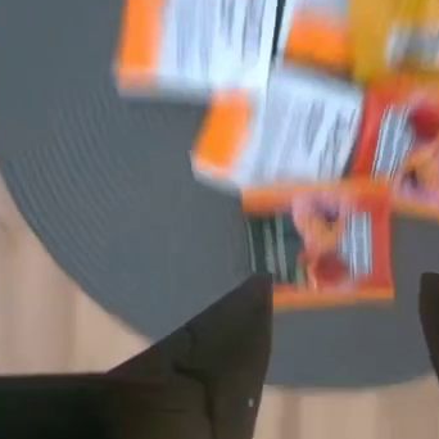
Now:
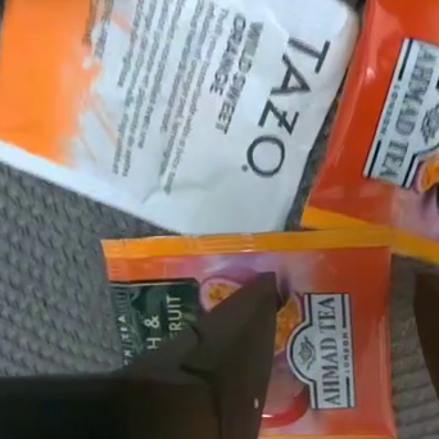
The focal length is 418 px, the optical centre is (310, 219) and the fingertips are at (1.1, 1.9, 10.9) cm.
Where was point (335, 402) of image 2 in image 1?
[362, 269]
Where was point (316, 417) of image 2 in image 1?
[352, 278]
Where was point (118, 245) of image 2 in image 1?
[251, 192]
